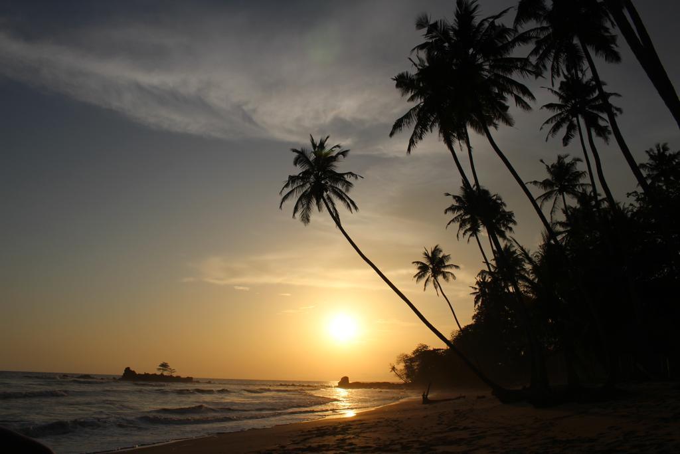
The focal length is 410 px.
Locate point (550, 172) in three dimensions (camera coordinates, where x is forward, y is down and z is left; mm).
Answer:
(27844, -3704, -14340)

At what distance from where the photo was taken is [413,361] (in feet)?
243

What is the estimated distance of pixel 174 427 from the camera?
20812 millimetres

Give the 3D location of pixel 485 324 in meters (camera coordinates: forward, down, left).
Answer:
(57.69, 13.76, -20.54)

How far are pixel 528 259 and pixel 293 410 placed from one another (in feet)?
67.4

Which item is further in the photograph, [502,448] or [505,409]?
[505,409]

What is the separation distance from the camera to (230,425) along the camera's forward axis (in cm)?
2150

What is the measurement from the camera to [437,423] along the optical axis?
15016mm

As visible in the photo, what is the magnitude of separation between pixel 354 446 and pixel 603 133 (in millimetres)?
20936

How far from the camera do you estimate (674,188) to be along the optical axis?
63.2ft

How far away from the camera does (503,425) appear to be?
39.7 feet

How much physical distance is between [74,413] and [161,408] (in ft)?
19.7

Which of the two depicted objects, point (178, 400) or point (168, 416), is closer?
point (168, 416)

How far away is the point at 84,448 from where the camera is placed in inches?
566

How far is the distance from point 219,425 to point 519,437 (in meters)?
16.7

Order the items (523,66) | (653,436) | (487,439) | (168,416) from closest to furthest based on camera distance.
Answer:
(653,436) → (487,439) → (523,66) → (168,416)

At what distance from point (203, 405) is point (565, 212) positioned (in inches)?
1165

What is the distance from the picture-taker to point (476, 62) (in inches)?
722

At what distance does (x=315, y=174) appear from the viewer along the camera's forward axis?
827 inches

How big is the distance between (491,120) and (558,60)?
3.91m

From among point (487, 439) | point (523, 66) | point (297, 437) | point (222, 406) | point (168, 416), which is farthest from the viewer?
point (222, 406)

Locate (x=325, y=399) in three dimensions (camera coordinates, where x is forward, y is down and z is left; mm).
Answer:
(45844, 19334, 1673)

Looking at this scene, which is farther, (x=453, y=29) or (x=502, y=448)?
(x=453, y=29)
